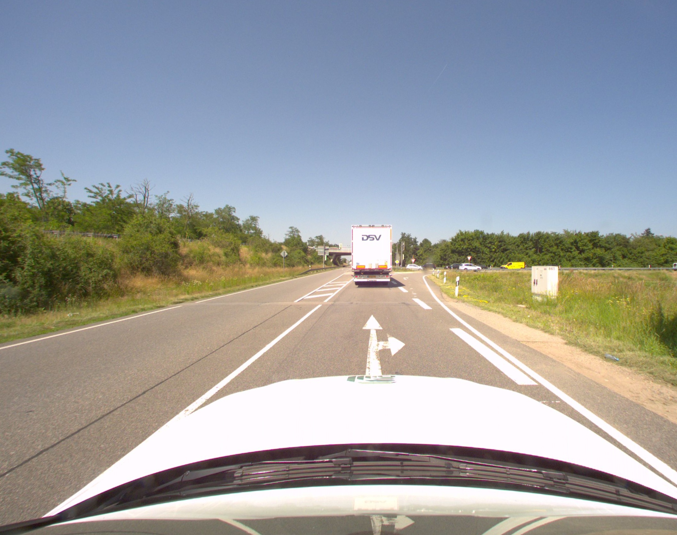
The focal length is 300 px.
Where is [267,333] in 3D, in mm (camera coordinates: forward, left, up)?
(6864, 1545, -1441)

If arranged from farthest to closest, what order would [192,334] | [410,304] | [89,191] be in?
[89,191]
[410,304]
[192,334]

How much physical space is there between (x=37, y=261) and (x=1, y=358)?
789 cm

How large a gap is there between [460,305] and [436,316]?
293 centimetres

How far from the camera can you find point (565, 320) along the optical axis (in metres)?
7.10

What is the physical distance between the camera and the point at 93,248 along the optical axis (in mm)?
16418

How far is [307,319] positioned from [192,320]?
3171 mm

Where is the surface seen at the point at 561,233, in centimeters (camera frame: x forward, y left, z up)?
(7269, -5898, 896)

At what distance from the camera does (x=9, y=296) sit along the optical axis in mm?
10993

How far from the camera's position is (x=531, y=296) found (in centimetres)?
1115

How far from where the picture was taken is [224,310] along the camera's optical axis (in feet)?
34.1

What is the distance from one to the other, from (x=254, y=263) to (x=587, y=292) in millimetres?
33760

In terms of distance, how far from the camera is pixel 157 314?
10.1 metres

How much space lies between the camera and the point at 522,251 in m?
72.6

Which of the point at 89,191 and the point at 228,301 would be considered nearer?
the point at 228,301

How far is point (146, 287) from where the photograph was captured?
16940 millimetres

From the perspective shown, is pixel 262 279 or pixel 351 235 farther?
pixel 262 279

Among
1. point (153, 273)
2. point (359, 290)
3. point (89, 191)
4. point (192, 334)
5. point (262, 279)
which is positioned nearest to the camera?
point (192, 334)

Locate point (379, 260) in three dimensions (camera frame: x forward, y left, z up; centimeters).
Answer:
(1863, -266, 43)

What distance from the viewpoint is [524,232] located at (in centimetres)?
7488

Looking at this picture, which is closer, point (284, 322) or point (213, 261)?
point (284, 322)

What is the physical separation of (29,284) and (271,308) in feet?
28.1

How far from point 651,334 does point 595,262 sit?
285ft
